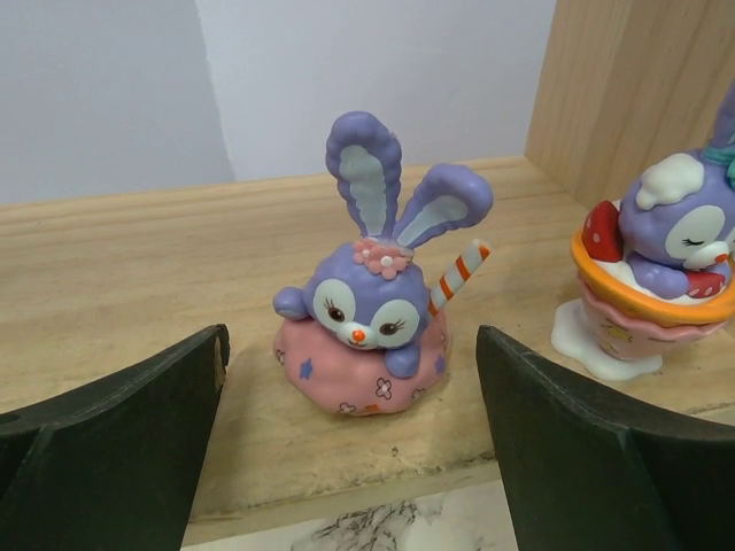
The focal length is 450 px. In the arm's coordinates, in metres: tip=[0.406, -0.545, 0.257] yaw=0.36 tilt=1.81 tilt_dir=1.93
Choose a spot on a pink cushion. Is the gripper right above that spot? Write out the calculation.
Pink cushion: at (345, 374)
Going straight down, the gripper lands at: (352, 372)
Error right in the picture ≈ 0.000 m
Error up in the picture ≈ -0.023 m
Picture right, in the arm's axes = (cos(yaw), sin(yaw)) = (cos(0.36), sin(0.36)) = (0.936, 0.352)
Picture up, in the arm's axes = (-sin(yaw), cos(yaw)) = (-0.352, 0.936)
Move = error right × picture right + error up × picture up = 0.000 × (0.936, 0.352) + (-0.023) × (-0.352, 0.936) = (0.008, -0.022) m
Target = tip + move = (0.406, -0.545) + (0.008, -0.022) = (0.414, -0.567) m
Distance to move = √(0.008² + (-0.022)²) = 0.023 m
Lined up (within 0.02 m)? 0.023 ≥ 0.02, so no
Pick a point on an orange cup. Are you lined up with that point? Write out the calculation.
Orange cup: at (634, 295)
Going straight down, the gripper lands at: (352, 372)
Error right in the picture ≈ 0.080 m
Error up in the picture ≈ -0.012 m (measured parallel to the ground, though from here the point appears above the landing spot)
Picture right, in the arm's axes = (cos(yaw), sin(yaw)) = (cos(0.36), sin(0.36)) = (0.936, 0.352)
Picture up, in the arm's axes = (-sin(yaw), cos(yaw)) = (-0.352, 0.936)
Move = error right × picture right + error up × picture up = 0.080 × (0.936, 0.352) + (-0.012) × (-0.352, 0.936) = (0.079, 0.017) m
Target = tip + move = (0.406, -0.545) + (0.079, 0.017) = (0.485, -0.528) m
Distance to move = √(0.079² + 0.017²) = 0.081 m
Lined up (within 0.02 m)? 0.081 ≥ 0.02, so no
